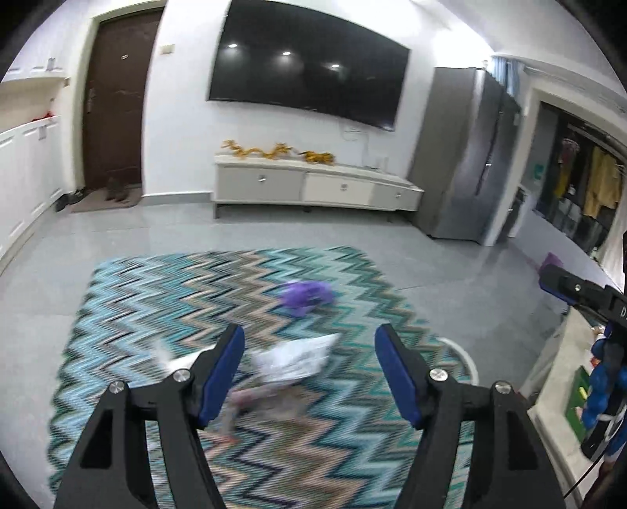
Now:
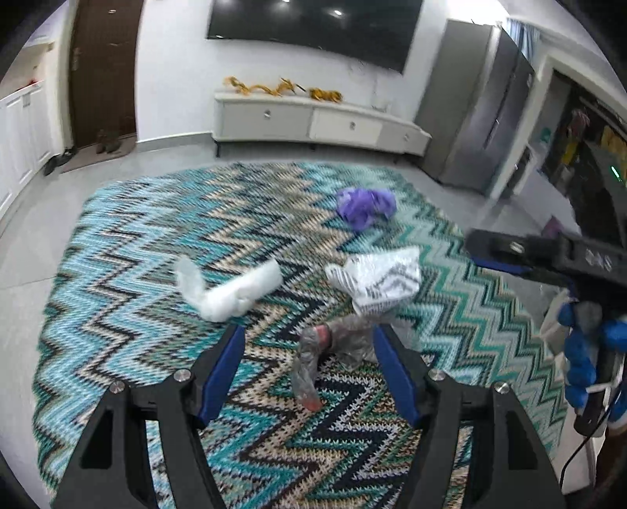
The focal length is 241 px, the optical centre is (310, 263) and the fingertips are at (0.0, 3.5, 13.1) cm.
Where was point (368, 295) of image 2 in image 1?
[273, 375]
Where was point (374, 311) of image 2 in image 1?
[276, 386]
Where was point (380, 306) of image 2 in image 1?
[280, 383]
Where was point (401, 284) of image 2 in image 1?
[307, 366]
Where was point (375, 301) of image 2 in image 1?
[277, 379]
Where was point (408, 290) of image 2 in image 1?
[312, 371]
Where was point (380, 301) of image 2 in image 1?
[280, 380]
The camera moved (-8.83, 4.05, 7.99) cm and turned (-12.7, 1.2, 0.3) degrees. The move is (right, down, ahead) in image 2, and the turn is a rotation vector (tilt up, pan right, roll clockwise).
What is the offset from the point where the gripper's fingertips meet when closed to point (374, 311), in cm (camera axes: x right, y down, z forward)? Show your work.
Match in image 1: (276, 386)
Lens distortion: too large to triangulate
Estimated depth ≈ 17.3 cm
Right of the camera ≈ 4.8 cm
Down from the camera ≈ 3.5 cm
From the fingertips = (right, down, depth) - fingertips = (4.8, 3.5, 17.3) - (0.0, 3.5, 13.1) = (4.8, 0.0, 4.2) cm
If I closed now, would that point be between the fingertips? no
